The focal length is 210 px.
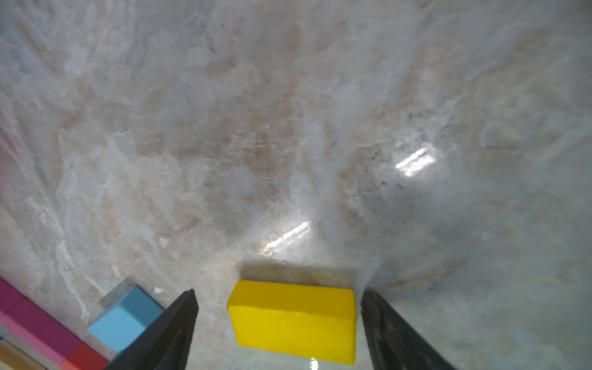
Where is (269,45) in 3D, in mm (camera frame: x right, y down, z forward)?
(-5, -43, 68)

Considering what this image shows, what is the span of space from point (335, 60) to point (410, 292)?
0.319 ft

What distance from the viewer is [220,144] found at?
86mm

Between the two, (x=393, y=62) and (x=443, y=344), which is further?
(x=443, y=344)

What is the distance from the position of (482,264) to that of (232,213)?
0.10 meters

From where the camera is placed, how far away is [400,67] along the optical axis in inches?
2.46

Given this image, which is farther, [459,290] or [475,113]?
[459,290]

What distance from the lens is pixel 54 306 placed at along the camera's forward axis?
180 mm

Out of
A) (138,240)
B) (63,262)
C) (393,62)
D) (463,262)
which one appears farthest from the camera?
(63,262)

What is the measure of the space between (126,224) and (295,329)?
0.10m

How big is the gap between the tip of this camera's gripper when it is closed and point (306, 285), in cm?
1.3

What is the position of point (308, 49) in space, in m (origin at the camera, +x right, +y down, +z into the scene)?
(0.008, -0.040, 0.066)

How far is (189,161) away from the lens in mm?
92

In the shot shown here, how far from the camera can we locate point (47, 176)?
0.12 metres

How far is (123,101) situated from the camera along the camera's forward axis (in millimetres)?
87

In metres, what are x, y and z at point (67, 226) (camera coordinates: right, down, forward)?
(-0.136, 0.024, 0.130)

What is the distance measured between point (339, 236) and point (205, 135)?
0.228 feet

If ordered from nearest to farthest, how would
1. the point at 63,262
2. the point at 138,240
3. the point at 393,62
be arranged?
the point at 393,62 → the point at 138,240 → the point at 63,262

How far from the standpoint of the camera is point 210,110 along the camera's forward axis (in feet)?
0.27

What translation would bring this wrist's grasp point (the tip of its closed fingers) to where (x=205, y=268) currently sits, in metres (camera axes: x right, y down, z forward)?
(-0.045, -0.007, 0.023)

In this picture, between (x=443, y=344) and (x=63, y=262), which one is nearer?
(x=443, y=344)

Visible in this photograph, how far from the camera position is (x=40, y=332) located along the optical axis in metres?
0.18

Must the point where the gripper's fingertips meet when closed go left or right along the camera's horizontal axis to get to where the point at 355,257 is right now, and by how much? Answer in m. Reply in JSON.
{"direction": "right", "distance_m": 0.032}

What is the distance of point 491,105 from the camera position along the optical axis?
0.06 m

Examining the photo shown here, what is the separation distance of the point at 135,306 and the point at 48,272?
3.58 inches

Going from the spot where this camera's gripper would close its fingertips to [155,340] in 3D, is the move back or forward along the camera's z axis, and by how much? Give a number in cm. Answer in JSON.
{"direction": "back", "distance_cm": 2.9}

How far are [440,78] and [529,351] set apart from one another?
12.2cm
